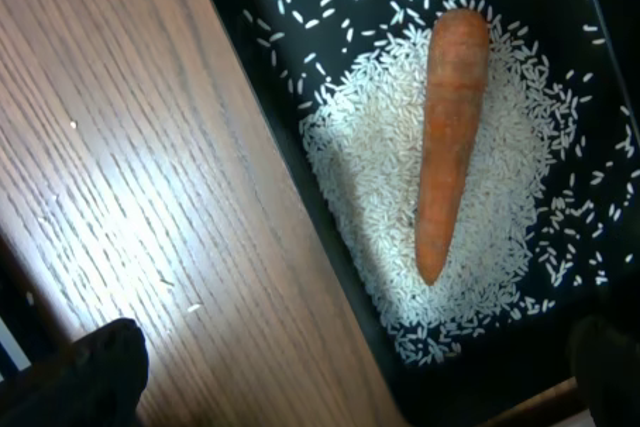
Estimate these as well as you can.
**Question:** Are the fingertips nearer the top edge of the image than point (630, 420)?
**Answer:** Yes.

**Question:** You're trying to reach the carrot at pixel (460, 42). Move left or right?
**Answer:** Right.

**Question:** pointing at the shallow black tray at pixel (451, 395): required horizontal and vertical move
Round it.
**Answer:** 5 centimetres to the right and 13 centimetres down.

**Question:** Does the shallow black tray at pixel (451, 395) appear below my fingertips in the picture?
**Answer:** Yes.

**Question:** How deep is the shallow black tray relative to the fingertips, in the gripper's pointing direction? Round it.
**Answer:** About 9 centimetres.

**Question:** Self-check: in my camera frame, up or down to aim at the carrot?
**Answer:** Up.

